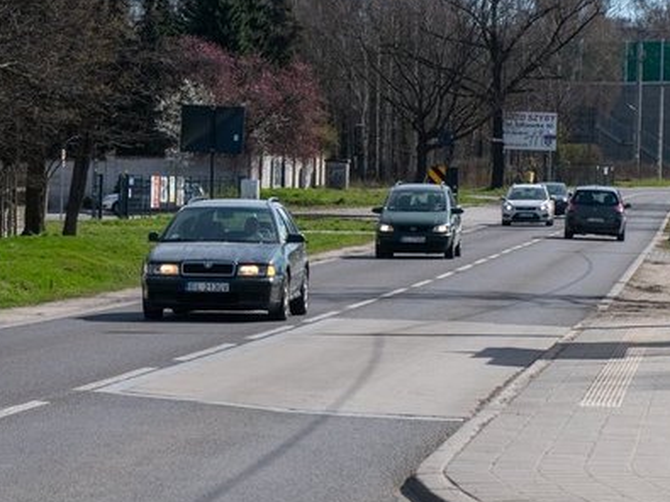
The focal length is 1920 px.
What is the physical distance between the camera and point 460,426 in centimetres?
1386

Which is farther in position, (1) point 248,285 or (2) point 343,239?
(2) point 343,239

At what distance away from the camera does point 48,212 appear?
73338mm

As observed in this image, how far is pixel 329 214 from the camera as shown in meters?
77.8

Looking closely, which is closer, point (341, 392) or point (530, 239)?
point (341, 392)

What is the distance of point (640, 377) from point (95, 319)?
972cm

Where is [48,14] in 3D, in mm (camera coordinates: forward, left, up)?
(33354, 5027, 4152)

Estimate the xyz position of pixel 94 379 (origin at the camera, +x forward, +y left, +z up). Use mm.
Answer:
(16769, 2107, -1123)

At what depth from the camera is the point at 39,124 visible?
39.6 metres

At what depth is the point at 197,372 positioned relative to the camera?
17662 mm

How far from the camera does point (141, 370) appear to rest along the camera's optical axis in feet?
58.1

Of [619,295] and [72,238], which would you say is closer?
[619,295]

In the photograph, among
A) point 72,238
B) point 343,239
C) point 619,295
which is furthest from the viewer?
point 343,239

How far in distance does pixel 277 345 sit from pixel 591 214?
134ft

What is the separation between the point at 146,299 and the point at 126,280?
35.7 ft

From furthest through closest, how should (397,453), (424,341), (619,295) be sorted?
(619,295) > (424,341) > (397,453)

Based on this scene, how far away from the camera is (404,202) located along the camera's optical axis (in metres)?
48.2

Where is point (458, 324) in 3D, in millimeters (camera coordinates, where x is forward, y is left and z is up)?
(25440, -1615, -963)

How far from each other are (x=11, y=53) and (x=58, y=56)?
4.39 ft

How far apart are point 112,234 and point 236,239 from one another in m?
23.5

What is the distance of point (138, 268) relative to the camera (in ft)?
127

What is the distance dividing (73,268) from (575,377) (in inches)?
746

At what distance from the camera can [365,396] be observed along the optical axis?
52.6 ft
